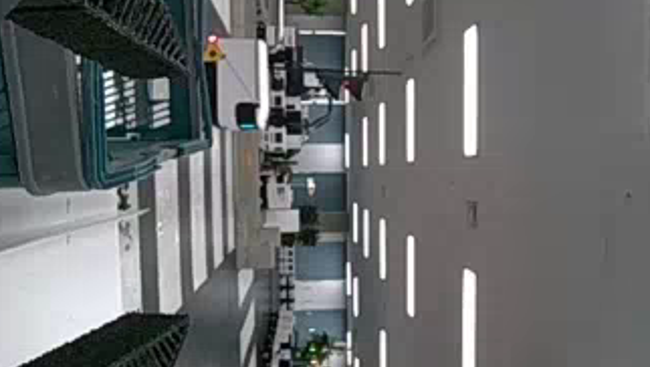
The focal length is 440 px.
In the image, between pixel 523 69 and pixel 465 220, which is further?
pixel 465 220

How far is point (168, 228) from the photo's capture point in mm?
3369

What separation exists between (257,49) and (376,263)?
6.69 m

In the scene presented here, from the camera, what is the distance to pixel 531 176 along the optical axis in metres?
3.15

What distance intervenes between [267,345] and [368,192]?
4.23 m

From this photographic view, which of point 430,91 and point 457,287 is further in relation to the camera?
point 430,91

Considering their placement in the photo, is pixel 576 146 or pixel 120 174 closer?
pixel 120 174

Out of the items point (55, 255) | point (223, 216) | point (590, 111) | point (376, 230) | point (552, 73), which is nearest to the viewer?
point (55, 255)

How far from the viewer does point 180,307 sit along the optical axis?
11.832ft

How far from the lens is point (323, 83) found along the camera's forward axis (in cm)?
673.1

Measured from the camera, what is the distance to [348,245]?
37.612 ft

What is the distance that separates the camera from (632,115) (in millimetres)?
2138

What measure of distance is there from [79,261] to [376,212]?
9.09m

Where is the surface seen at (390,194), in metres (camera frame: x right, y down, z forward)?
(1.246, 0.212, 8.197)

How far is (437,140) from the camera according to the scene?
543.9 centimetres

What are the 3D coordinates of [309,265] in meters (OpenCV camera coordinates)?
(-0.383, 2.193, 11.710)

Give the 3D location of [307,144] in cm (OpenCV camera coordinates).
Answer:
(-42.6, -102.7, 1157.4)

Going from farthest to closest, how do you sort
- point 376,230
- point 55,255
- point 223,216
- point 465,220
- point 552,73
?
point 376,230 > point 223,216 > point 465,220 > point 552,73 > point 55,255

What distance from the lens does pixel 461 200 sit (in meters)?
4.60

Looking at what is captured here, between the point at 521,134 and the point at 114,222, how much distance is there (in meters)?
3.24

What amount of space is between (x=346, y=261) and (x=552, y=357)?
882.3 cm

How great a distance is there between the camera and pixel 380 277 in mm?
8852

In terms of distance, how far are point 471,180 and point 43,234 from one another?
422.9cm
